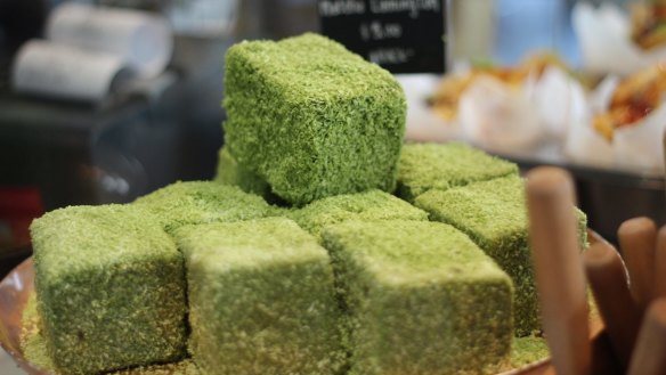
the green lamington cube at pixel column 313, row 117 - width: 6.0cm
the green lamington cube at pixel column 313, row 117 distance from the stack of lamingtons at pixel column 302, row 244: 5.8cm
